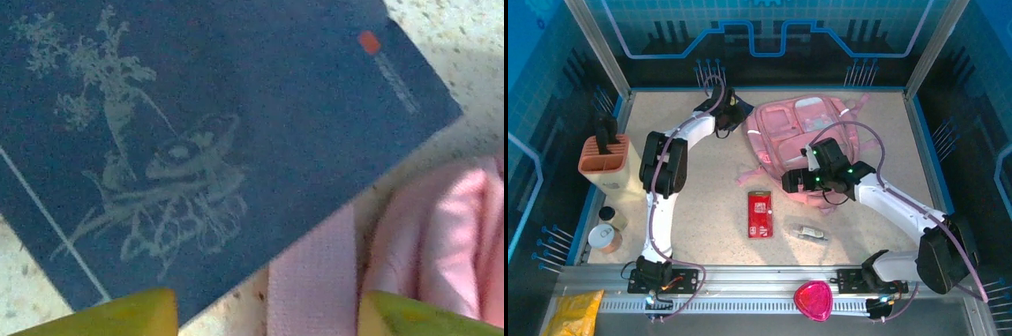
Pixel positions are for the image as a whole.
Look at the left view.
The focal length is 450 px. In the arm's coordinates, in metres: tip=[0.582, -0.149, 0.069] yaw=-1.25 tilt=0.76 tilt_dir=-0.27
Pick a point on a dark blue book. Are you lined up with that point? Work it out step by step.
Dark blue book: at (157, 69)
Where the gripper would land if it went straight down: (206, 287)
Offset right in the image ≈ -0.016 m
Offset up in the image ≈ 0.061 m
Image right, in the arm's axes = (cos(yaw), sin(yaw)) = (cos(-1.25), sin(-1.25)) = (0.315, -0.949)
Image up, in the arm's axes = (-sin(yaw), cos(yaw)) = (0.949, 0.315)
Move = offset right · image right + offset up · image up = -0.016 · (0.315, -0.949) + 0.061 · (0.949, 0.315) = (0.053, 0.034) m
Target = tip + move = (0.582, -0.149) + (0.053, 0.034) = (0.635, -0.115) m
Distance to move = √(0.053² + 0.034²) = 0.063 m
Lined up (within 0.02 m)? 0.063 ≥ 0.02, so no
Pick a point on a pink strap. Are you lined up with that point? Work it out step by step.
Pink strap: at (309, 289)
Where the gripper would land if it went straight down: (206, 287)
Offset right in the image ≈ 0.030 m
Offset up in the image ≈ -0.002 m
Image right, in the arm's axes = (cos(yaw), sin(yaw)) = (cos(-1.25), sin(-1.25)) = (0.315, -0.949)
Image up, in the arm's axes = (-sin(yaw), cos(yaw)) = (0.949, 0.315)
Move = offset right · image right + offset up · image up = 0.030 · (0.315, -0.949) + (-0.002) · (0.949, 0.315) = (0.008, -0.029) m
Target = tip + move = (0.582, -0.149) + (0.008, -0.029) = (0.590, -0.178) m
Distance to move = √(0.008² + (-0.029)²) = 0.030 m
Lined up (within 0.02 m)? 0.030 ≥ 0.02, so no
